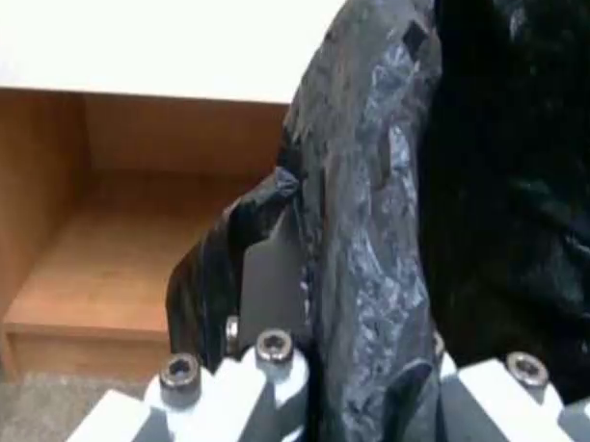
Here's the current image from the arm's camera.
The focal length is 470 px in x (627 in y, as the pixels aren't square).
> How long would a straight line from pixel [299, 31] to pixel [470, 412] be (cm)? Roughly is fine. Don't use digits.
Thirty-five centimetres.
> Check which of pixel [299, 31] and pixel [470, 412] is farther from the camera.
Pixel [299, 31].
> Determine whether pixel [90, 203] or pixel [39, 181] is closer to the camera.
Pixel [39, 181].
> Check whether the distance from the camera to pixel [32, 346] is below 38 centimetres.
No.
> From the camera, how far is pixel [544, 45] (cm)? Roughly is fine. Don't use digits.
Seventeen centimetres.
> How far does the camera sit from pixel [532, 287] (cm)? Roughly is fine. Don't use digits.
Twenty centimetres.
